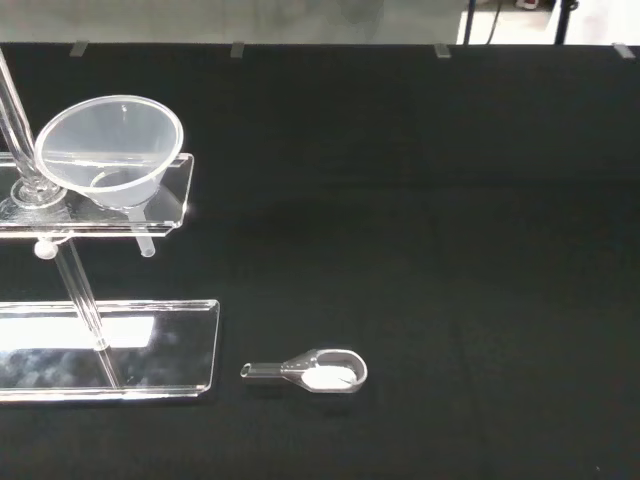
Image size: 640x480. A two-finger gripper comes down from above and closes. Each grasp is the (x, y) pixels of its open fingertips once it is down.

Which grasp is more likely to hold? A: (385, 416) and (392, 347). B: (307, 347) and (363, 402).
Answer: B

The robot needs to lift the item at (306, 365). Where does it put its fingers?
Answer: [[320, 402], [336, 335]]

